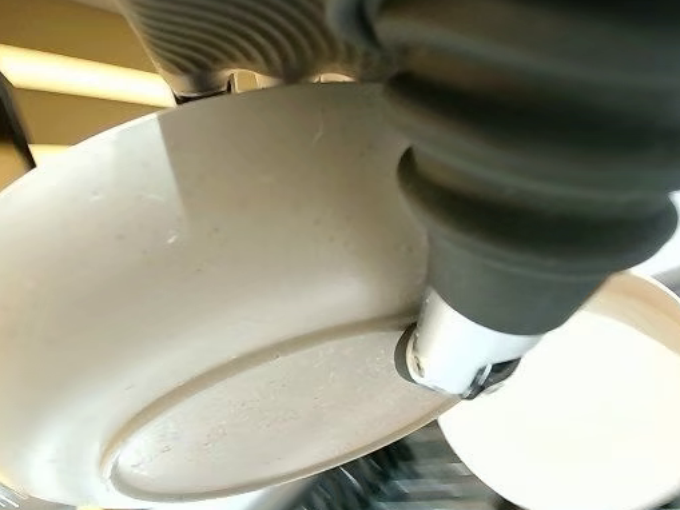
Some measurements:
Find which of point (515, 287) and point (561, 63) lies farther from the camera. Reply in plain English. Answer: I think point (515, 287).
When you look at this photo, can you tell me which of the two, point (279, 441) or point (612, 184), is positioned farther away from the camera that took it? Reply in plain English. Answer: Point (279, 441), by depth.
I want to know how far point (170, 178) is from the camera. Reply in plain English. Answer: Close to 8 centimeters.
